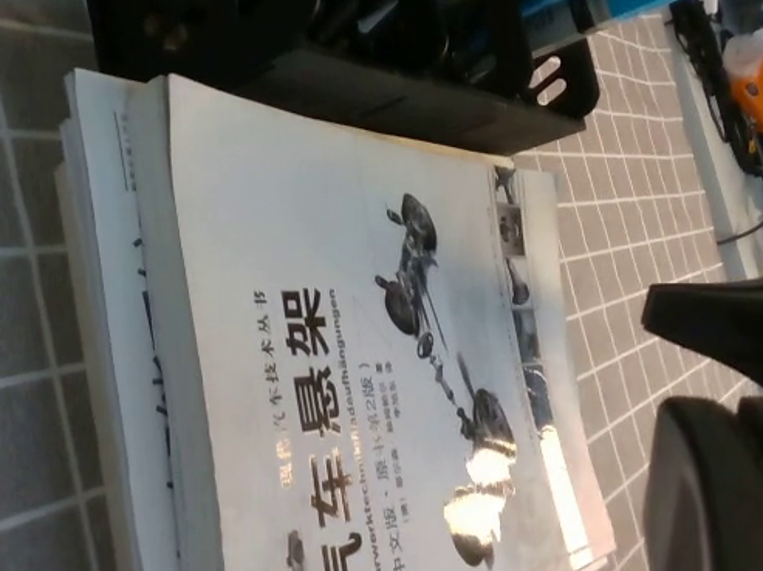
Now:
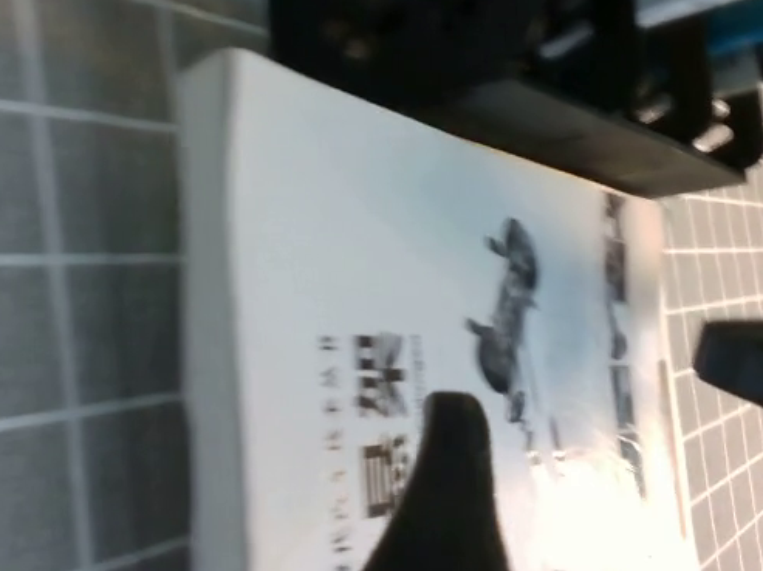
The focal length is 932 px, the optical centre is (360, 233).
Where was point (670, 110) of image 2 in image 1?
[493, 68]
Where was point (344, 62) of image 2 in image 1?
[164, 54]
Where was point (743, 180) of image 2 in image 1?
[585, 128]
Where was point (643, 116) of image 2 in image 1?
[471, 78]
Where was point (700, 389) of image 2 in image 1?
[594, 331]
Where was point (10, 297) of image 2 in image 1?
out of view
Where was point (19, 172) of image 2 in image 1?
out of view
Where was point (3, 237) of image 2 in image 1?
out of view
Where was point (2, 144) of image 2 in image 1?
out of view
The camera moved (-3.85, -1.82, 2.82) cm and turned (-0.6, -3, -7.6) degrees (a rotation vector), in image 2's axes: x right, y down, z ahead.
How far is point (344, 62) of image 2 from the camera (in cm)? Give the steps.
Match in image 1: (164, 54)
Lens distortion: small
With the camera's turn undone = (164, 54) rotated by (0.6, 3, 7.6) degrees = (240, 25)
Shift in x = 240 - 344 = -104 px
Pixels from centre = 240 - 360 = -120 px
Depth = (focal length · move right - pixels from centre · move ahead) / shift = (932 · (-3.85) - (-120) · 2.82) / (-104) = (-3588.2 - (-338.4)) / (-104) = -3249.8 / (-104) = 31.2 cm
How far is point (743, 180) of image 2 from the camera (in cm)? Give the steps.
Match in image 1: (585, 128)
Lens distortion: small
With the camera's turn undone = (585, 128) rotated by (0.6, 3, 7.6) degrees = (650, 151)
Shift in x = 650 - 743 = -93 px
Pixels from centre = 650 - 360 = 290 px
Depth = (focal length · move right - pixels from centre · move ahead) / shift = (932 · (-3.85) - 290 · 2.82) / (-93) = (-3588.2 - 817.8) / (-93) = -4406 / (-93) = 47.4 cm
